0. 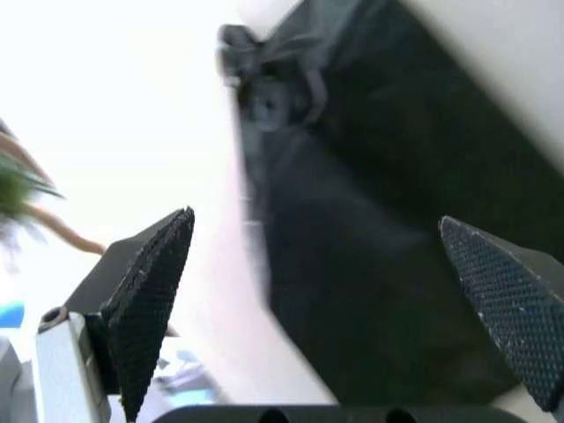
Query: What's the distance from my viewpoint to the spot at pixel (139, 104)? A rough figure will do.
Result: 19in from the camera.
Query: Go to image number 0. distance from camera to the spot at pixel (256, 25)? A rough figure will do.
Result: 15in or so.
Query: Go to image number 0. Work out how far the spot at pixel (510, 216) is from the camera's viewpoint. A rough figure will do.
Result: It's about 14in away.
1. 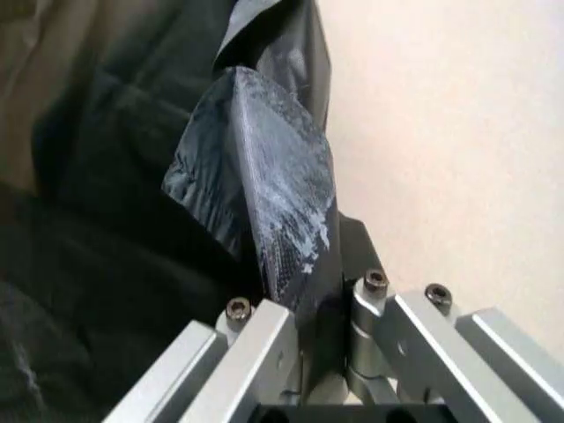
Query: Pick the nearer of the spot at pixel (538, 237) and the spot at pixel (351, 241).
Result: It's the spot at pixel (351, 241).
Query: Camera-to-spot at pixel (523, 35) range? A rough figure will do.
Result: Roughly 8in.
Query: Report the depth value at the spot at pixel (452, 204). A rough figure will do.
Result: Somewhere near 9in.
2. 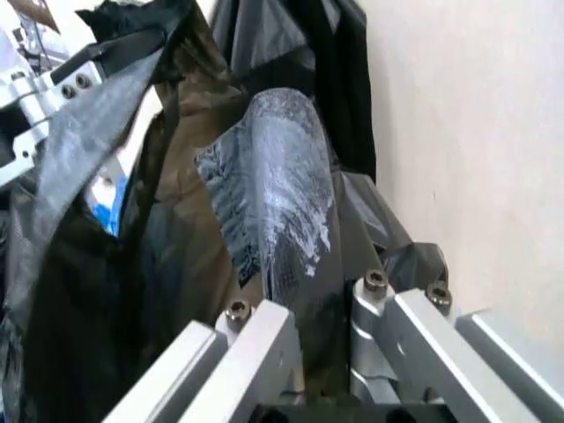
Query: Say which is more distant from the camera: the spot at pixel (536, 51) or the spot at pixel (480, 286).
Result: The spot at pixel (480, 286) is the more distant one.
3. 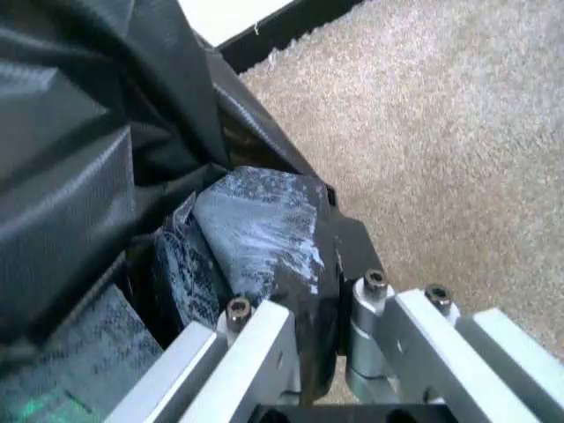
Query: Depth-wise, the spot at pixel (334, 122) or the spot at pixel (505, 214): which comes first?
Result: The spot at pixel (505, 214), I think.
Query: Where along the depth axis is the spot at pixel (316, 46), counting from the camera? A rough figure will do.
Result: It's 18in away.
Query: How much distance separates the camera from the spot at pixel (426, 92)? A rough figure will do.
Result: Approximately 15in.
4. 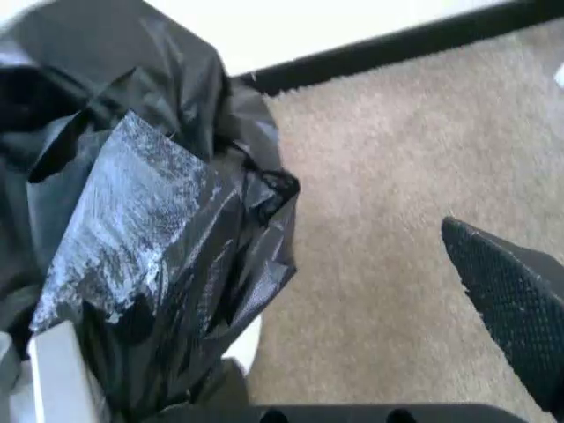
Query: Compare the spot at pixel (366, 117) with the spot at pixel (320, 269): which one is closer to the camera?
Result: The spot at pixel (320, 269) sits closer.
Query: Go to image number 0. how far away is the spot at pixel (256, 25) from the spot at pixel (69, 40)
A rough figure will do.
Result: I get 14in.
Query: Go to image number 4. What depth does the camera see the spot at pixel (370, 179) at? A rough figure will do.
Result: Looks like 19in.
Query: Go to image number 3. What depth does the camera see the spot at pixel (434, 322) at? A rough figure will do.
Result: The spot at pixel (434, 322) sits about 3in away.
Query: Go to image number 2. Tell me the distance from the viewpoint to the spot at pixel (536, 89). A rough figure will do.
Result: The camera is 12in from the spot at pixel (536, 89).
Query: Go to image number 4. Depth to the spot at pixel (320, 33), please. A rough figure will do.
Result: I'd estimate 20in.
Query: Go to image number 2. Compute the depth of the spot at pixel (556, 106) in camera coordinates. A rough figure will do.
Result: About 12in from the camera.
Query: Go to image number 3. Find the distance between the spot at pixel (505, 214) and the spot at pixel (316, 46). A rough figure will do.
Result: Roughly 12in.
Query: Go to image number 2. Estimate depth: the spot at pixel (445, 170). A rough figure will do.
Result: I'd say 15in.
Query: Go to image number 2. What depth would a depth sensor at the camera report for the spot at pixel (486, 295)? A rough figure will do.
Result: The depth is 17in.
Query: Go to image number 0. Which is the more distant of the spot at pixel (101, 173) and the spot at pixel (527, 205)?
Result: That would be the spot at pixel (101, 173).
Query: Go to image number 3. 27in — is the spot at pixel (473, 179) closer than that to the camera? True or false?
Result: true
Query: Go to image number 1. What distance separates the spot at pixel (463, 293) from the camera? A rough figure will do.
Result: Around 10in.
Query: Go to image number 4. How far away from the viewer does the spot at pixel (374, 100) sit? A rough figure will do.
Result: 21in from the camera.
